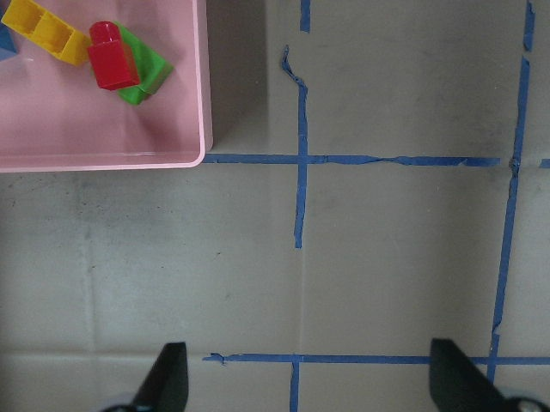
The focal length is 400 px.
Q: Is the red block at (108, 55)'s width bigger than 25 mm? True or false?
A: True
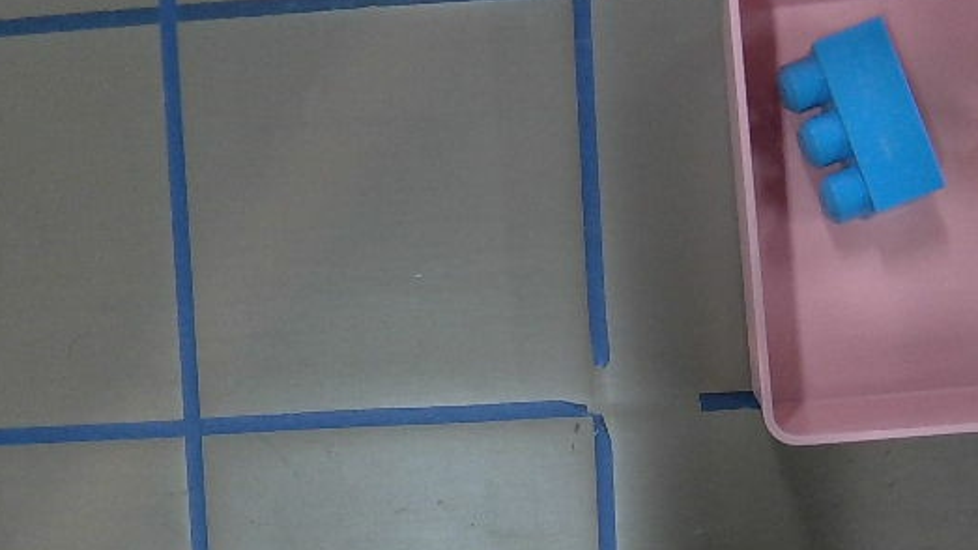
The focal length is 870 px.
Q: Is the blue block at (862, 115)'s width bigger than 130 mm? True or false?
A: False
